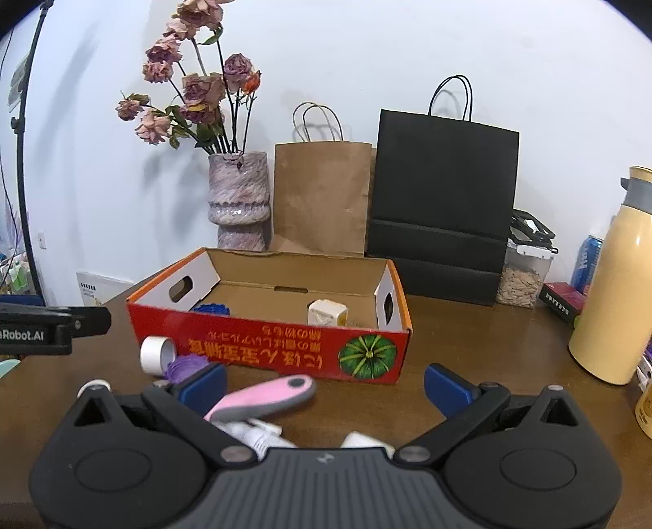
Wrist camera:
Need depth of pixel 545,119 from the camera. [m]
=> It's roughly 0.435 m from the lens.
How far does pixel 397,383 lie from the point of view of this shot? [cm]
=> 31.8 cm, roughly.
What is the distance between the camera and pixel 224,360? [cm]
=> That's 32.4 cm.
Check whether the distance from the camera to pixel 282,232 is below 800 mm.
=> Yes.
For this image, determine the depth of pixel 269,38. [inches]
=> Approximately 19.7 in.
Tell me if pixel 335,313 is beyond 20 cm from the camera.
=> Yes.
